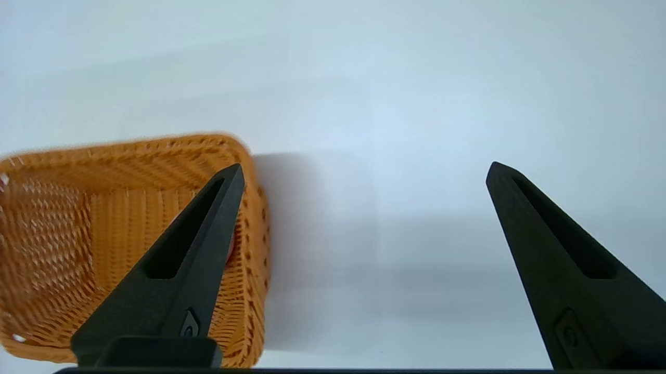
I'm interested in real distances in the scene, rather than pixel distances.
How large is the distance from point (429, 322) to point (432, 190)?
0.123 m

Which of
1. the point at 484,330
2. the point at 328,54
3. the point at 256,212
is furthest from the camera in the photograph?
the point at 328,54

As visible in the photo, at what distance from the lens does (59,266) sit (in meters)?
0.361

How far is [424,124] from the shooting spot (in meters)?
0.319

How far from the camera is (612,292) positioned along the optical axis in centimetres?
7.4

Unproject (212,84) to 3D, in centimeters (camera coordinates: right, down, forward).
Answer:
(-13.7, -11.8, 37.8)

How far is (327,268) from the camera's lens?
0.339 metres

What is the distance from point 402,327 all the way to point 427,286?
0.151ft

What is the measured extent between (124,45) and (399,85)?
34.1 cm

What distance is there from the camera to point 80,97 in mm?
425

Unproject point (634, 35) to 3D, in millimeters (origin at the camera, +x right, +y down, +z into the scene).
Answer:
(250, -128, 279)

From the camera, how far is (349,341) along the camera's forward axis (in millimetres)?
332

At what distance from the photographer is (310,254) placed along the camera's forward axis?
0.344 m

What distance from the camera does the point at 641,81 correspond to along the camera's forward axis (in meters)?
0.277

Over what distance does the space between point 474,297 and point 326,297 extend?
14.0cm

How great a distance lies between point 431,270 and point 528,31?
23.3 centimetres

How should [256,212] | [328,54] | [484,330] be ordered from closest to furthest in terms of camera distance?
[256,212]
[484,330]
[328,54]

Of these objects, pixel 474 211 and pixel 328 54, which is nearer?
pixel 474 211

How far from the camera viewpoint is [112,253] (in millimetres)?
390

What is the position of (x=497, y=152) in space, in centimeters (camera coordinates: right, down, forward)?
(14.8, -3.3, 30.2)

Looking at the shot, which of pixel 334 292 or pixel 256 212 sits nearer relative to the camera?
pixel 256 212

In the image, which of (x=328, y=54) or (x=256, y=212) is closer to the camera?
(x=256, y=212)

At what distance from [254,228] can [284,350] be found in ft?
0.531
